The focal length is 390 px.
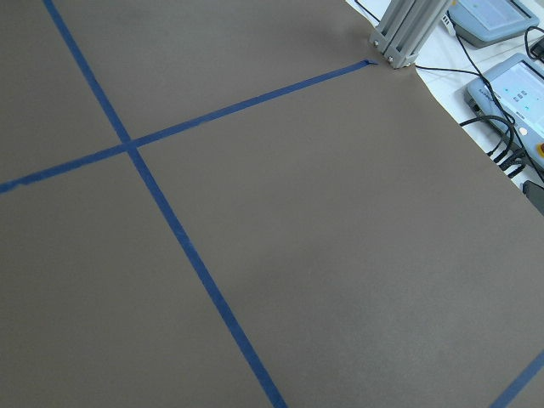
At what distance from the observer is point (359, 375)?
0.342 metres

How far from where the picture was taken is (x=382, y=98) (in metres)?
0.519

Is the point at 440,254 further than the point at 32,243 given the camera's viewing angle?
Yes

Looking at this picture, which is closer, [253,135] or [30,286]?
[30,286]

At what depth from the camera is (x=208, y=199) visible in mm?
389

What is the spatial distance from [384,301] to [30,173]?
353 mm

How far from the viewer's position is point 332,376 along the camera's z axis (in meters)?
0.336

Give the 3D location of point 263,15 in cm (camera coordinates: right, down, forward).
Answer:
(-1.4, -25.9, 54.4)

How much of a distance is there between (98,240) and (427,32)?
0.456 meters

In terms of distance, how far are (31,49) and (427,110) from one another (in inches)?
19.04

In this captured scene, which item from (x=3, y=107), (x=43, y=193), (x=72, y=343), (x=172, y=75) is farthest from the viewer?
(x=172, y=75)

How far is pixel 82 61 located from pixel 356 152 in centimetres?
32.5

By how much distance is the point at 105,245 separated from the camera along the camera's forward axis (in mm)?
344

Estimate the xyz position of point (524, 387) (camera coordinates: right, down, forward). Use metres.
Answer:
(0.239, 0.176, 0.372)

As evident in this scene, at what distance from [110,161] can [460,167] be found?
1.334ft

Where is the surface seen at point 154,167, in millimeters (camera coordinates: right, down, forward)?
(-118, -36, 392)

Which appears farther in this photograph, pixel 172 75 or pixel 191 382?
pixel 172 75

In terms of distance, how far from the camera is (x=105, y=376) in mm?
297

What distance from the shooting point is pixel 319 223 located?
406 millimetres

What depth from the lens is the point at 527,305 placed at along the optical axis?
1.369ft

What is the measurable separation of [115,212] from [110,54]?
0.202 meters

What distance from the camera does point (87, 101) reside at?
41.1 cm

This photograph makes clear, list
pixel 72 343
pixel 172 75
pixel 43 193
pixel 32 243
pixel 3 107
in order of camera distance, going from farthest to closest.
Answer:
pixel 172 75, pixel 3 107, pixel 43 193, pixel 32 243, pixel 72 343
